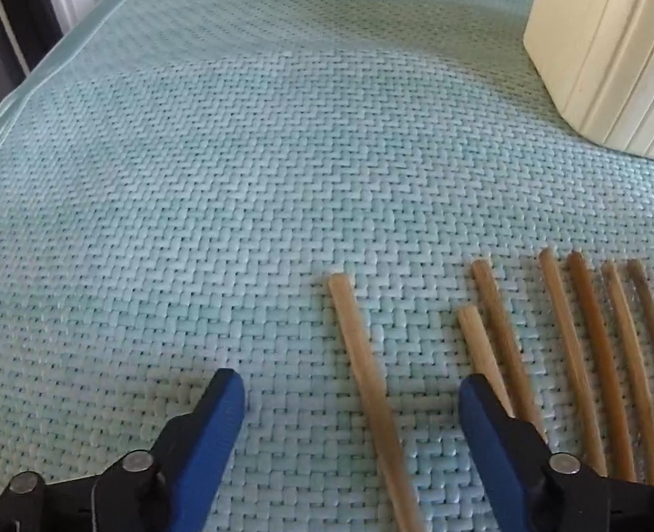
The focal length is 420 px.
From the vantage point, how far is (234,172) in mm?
171

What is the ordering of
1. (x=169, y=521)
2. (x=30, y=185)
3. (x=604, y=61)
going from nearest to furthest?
(x=169, y=521)
(x=604, y=61)
(x=30, y=185)

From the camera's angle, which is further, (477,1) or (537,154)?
(477,1)

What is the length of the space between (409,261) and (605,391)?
0.278ft

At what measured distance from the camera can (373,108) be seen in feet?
0.632

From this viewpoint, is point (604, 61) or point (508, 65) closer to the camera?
point (604, 61)

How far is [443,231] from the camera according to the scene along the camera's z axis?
15.2 cm

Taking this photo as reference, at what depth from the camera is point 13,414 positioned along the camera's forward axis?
115 millimetres

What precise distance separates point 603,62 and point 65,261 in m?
0.259

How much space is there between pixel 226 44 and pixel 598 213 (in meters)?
0.231

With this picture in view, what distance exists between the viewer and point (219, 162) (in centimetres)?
17.4

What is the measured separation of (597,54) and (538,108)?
0.051m

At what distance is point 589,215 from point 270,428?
15.5cm

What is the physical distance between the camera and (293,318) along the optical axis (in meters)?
0.135

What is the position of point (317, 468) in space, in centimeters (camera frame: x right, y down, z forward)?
(-0.3, 5.8, 10.9)

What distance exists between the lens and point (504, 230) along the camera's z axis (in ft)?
0.500

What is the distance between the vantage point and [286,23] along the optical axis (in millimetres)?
246

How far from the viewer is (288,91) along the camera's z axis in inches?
7.93

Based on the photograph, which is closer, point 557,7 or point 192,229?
point 192,229

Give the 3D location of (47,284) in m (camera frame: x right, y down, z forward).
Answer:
(-0.116, 0.007, 0.144)

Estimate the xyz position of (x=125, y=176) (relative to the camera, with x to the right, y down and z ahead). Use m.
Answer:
(-0.093, -0.041, 0.173)

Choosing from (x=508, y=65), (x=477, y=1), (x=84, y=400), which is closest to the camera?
(x=84, y=400)

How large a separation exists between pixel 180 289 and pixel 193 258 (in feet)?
0.044
